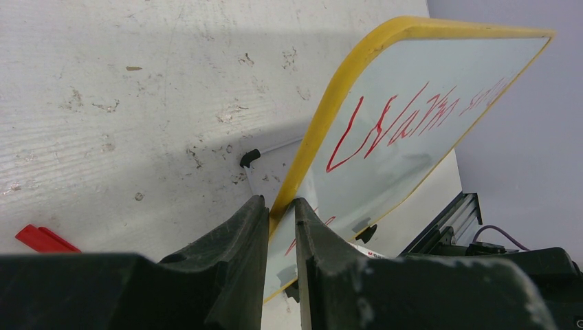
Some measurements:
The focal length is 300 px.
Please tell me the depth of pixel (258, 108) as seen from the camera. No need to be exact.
The depth of pixel (258, 108) is 34 cm.
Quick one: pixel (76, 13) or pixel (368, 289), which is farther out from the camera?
Looking at pixel (368, 289) and pixel (76, 13), the one further back is pixel (76, 13).
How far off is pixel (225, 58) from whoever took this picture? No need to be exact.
The image puts pixel (225, 58) at a depth of 31 cm.
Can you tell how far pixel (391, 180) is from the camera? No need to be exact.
Pixel (391, 180) appears at a camera distance of 27 cm.
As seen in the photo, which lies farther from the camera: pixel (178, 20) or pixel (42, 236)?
When pixel (178, 20) and pixel (42, 236) are compared by camera distance, the farther is pixel (178, 20).
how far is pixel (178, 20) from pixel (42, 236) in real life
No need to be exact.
As the crow flies, pixel (42, 236) to pixel (178, 20) is 21 cm.
